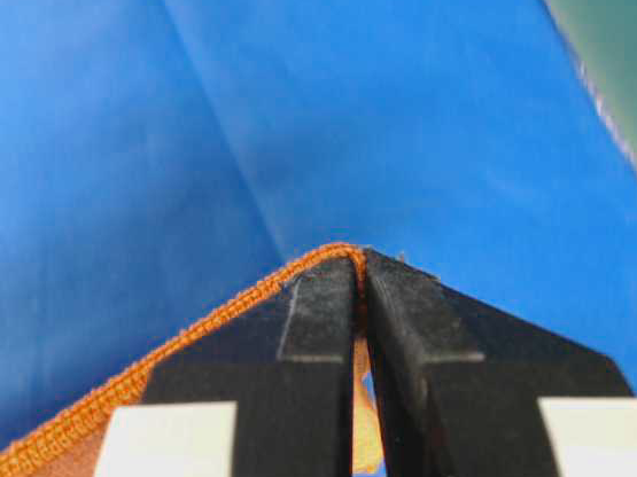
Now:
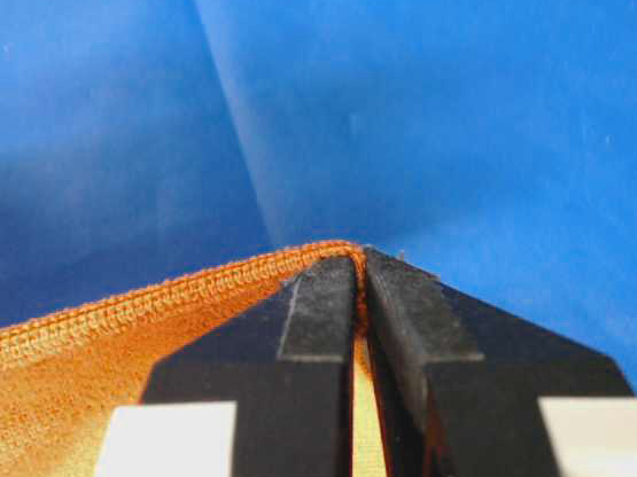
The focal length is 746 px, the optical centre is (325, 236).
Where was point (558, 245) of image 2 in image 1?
[455, 130]
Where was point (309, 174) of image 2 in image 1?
[253, 97]
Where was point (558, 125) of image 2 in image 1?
[444, 42]
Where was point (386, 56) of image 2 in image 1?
[303, 6]
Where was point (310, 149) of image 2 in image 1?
[252, 78]
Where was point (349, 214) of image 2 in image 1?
[288, 123]
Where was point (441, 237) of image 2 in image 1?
[361, 133]
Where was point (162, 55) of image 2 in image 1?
[133, 22]
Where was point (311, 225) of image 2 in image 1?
[259, 133]
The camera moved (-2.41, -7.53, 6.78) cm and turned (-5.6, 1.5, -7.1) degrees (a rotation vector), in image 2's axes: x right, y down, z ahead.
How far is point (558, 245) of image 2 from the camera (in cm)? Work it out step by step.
Match in image 1: (455, 130)
Lens distortion: small
Corrected for the turn = (455, 130) rotated by (5.6, -1.5, 7.1) degrees = (454, 71)
Disparity in y = 71 − 245 = -174 px
Pixels from centre = 71 − 236 = -165 px
Depth = (focal length × move down − pixels from centre × move ahead) ÷ disparity = (746 × (-7.53) − (-165) × 6.78) ÷ (-174) = (-5617.38 − (-1118.7)) ÷ (-174) = -4498.68 ÷ (-174) = 25.9 cm
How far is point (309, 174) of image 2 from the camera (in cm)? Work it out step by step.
Match in image 1: (253, 97)
Lens distortion: small
Corrected for the turn = (253, 97) rotated by (5.6, -1.5, 7.1) degrees = (254, 10)
Disparity in y = 10 − 174 = -164 px
Pixels from centre = 10 − 236 = -226 px
Depth = (focal length × move down − pixels from centre × move ahead) ÷ disparity = (746 × (-7.53) − (-226) × 6.78) ÷ (-164) = (-5617.38 − (-1532.28)) ÷ (-164) = -4085.1 ÷ (-164) = 24.9 cm
